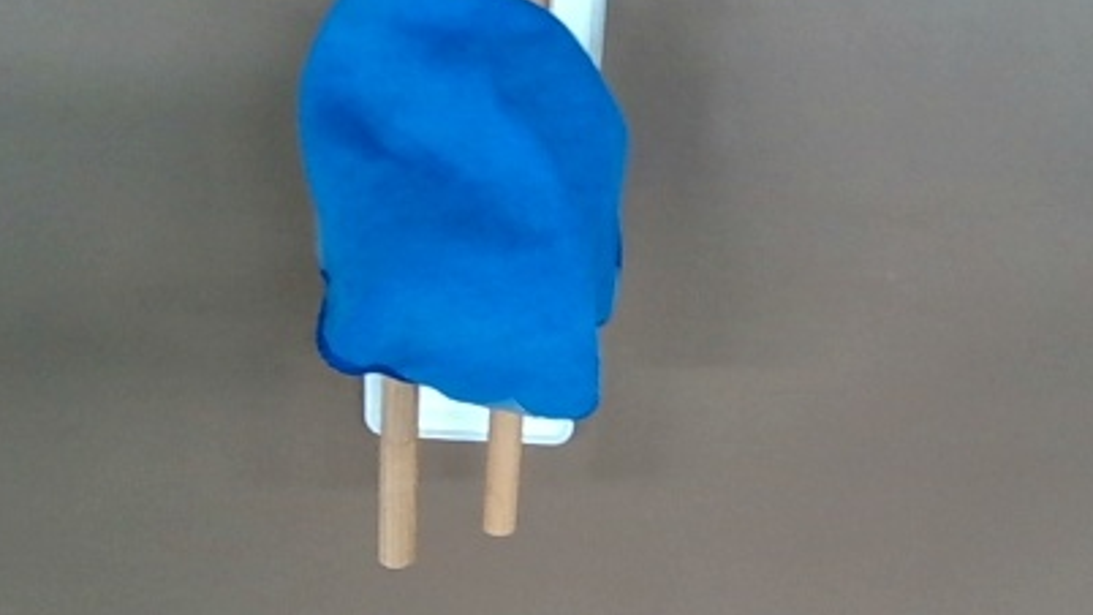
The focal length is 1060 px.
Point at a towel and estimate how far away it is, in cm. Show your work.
Position in the image: (463, 208)
Edge pixels: (303, 163), (621, 186)
Apparent size = sqrt((621 - 303)^2 + (186 - 163)^2) = 319 px
Physical size ≈ 11.9 cm
Depth = focal length * physical size / apparent size = 1060 * 11.9 / 319 = 39.5 cm
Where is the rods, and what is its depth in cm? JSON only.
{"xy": [398, 510], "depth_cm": 42.2}
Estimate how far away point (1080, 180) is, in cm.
54.1
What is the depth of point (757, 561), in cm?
60.4
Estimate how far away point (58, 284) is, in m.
0.50
